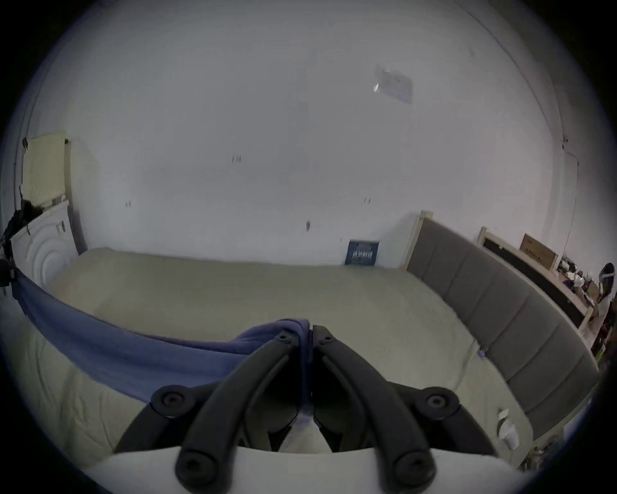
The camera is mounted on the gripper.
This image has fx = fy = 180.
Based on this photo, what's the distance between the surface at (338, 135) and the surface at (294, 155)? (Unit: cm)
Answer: 20.8 centimetres
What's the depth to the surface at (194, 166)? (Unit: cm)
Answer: 64.4 centimetres
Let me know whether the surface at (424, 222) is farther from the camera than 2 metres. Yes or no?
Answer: No
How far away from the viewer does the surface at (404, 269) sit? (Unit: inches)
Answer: 33.3 inches
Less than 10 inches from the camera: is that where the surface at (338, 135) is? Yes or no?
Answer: No
